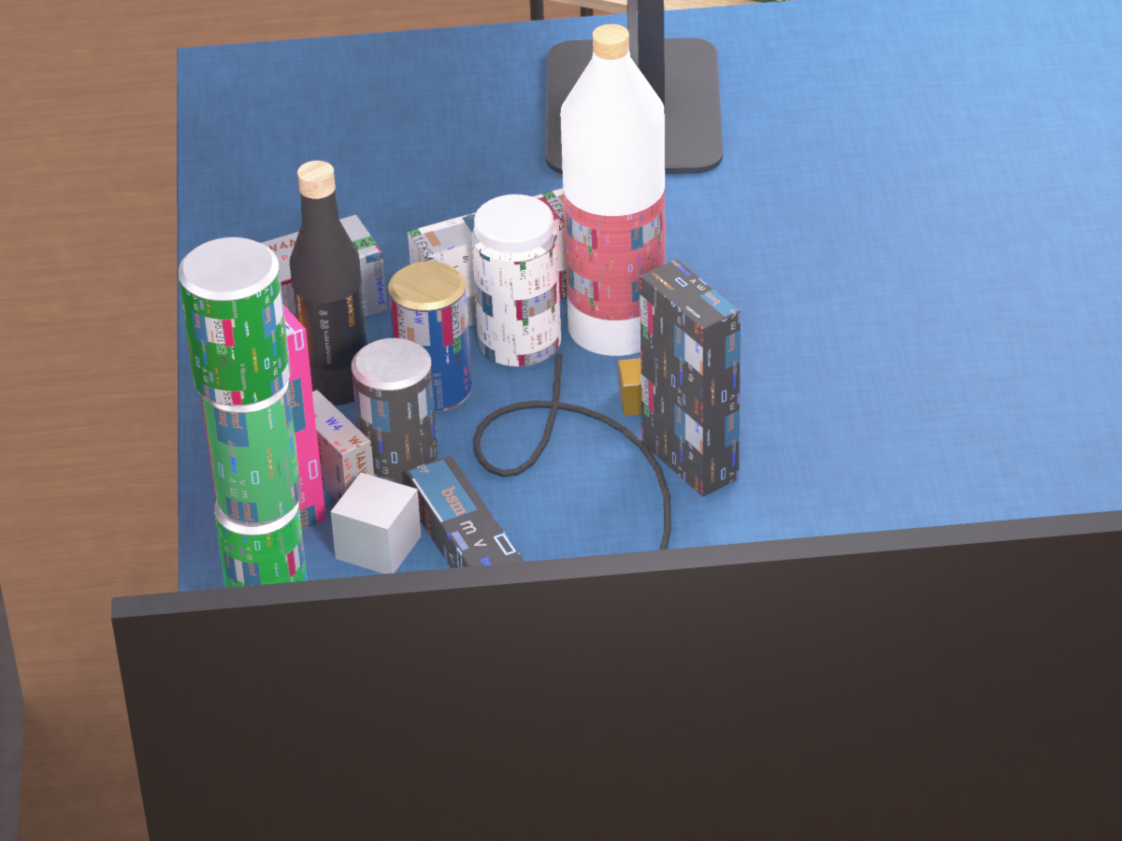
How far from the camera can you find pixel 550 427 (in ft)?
8.754

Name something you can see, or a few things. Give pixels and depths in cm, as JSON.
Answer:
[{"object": "can", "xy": [235, 321], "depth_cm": 227.4}]

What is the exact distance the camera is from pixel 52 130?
15.242 ft

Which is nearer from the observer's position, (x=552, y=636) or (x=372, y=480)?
(x=552, y=636)

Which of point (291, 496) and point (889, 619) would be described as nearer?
point (889, 619)

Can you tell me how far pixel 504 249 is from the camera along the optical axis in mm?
2652

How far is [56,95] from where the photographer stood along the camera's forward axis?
471.5 cm

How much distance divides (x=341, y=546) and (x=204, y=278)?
1.155 ft

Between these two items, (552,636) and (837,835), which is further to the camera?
(837,835)

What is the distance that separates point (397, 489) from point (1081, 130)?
0.845 metres

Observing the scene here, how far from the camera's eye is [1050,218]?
9.458ft

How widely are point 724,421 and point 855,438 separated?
0.487 ft

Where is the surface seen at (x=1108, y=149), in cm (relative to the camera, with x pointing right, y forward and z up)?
(52.4, 296.3, 26.0)

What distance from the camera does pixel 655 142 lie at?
2.621 meters

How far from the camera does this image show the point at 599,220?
2.653 metres

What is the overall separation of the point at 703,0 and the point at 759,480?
1.176m

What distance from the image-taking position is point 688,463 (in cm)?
259.9

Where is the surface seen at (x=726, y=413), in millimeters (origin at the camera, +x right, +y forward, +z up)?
(137, 2560, 6)
